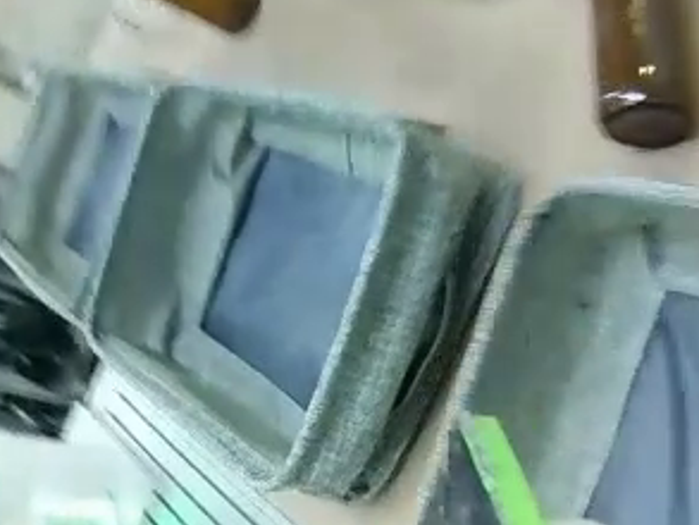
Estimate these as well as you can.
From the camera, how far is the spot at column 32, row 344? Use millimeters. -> 2526 mm
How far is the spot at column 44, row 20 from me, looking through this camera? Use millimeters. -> 2505 mm
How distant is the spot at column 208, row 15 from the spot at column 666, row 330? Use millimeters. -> 533 mm
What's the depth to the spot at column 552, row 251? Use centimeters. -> 40.6 cm
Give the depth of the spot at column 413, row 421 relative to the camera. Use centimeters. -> 50.4 cm
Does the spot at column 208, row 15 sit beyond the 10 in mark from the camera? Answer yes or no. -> yes
